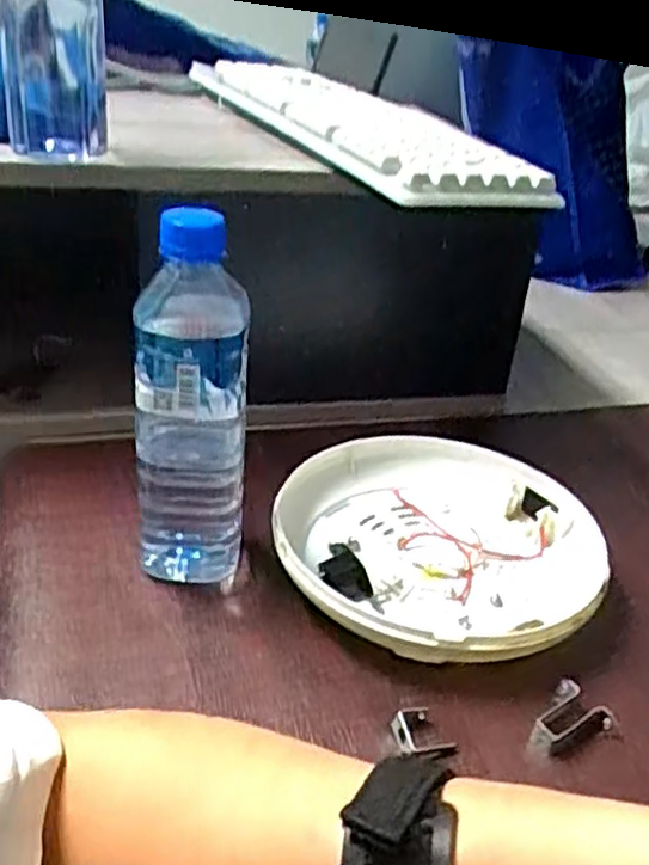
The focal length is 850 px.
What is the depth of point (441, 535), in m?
0.519
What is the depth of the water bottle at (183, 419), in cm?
48.4
